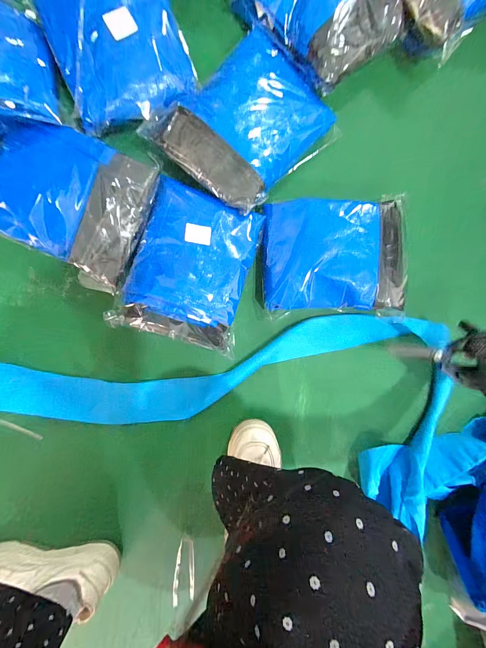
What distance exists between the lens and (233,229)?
447 millimetres

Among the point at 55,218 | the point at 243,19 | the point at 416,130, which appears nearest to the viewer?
the point at 55,218

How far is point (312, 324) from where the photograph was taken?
1.690ft

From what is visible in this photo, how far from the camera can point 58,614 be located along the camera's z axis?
15.27 inches

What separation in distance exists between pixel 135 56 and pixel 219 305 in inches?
16.04

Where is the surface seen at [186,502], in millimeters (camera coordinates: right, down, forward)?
(-114, 361, 541)

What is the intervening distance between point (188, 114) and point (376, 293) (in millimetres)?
417

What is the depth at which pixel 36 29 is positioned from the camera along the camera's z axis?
0.406 metres

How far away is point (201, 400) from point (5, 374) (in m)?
0.339

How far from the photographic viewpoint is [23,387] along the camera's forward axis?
1.537ft

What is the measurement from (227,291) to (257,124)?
28.0cm

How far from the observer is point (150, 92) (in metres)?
0.436

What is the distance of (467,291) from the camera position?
87.9 cm

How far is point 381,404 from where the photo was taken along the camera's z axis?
0.569 meters

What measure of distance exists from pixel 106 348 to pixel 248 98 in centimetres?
49.0

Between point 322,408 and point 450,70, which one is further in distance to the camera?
point 450,70

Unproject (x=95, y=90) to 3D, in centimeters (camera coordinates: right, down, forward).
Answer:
(-22.9, -36.2, 41.6)

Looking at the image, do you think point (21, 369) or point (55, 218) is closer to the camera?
point (55, 218)

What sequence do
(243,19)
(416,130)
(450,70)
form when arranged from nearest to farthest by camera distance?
(243,19)
(450,70)
(416,130)

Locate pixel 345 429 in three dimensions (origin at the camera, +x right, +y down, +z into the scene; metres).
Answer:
(0.217, 0.222, 0.566)

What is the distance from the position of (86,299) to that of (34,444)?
0.292m

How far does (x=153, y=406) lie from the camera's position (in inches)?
20.13

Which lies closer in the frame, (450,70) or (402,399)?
(402,399)
